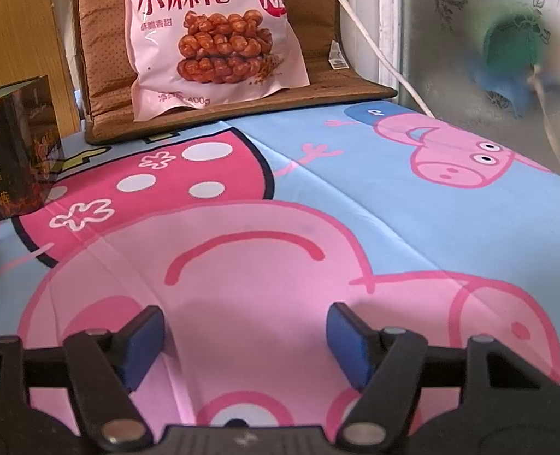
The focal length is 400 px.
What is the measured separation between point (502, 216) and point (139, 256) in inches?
8.24

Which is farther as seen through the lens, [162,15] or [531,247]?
[162,15]

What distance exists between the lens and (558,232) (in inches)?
8.14

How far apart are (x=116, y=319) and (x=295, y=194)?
0.130 metres

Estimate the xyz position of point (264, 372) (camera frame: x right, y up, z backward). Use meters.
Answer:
(-0.005, -0.052, -0.139)

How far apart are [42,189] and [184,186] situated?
0.346ft

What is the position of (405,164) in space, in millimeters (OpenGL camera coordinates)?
(91, 45, -282)

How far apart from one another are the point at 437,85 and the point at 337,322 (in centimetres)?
50.8

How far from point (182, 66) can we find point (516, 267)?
1.160ft

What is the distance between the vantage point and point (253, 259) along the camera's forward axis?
0.637ft

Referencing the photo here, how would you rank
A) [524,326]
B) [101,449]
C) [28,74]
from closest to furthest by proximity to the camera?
[101,449]
[524,326]
[28,74]

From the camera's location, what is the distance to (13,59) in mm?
372

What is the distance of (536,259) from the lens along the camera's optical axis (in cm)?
18.7

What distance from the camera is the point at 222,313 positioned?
6.47 inches

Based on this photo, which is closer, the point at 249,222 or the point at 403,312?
the point at 403,312

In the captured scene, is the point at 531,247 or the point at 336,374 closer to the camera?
the point at 336,374

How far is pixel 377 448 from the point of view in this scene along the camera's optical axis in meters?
0.054

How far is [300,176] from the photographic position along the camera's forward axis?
267mm

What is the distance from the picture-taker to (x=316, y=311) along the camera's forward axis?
0.539ft

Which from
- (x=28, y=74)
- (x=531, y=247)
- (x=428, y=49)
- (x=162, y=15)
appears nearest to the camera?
(x=531, y=247)

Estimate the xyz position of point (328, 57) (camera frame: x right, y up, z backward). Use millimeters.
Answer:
(75, 248, -558)

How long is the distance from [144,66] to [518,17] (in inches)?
16.85

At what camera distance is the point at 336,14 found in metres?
0.549
